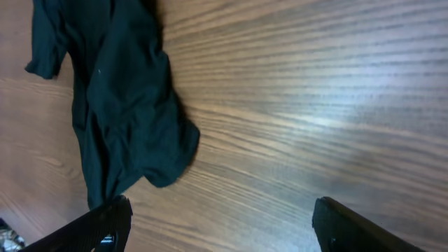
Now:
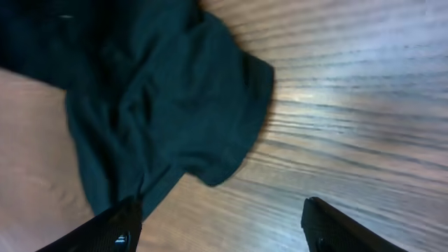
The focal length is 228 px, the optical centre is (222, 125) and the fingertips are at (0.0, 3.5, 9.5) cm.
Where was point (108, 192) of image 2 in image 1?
[100, 178]
